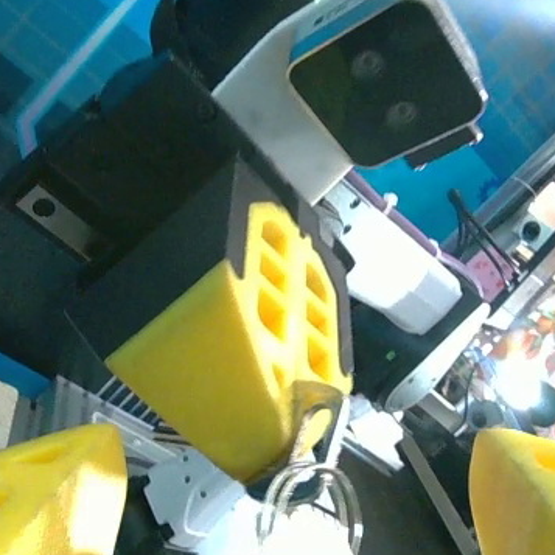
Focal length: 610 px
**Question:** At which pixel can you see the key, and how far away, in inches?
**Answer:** (322, 426), 4.9 in

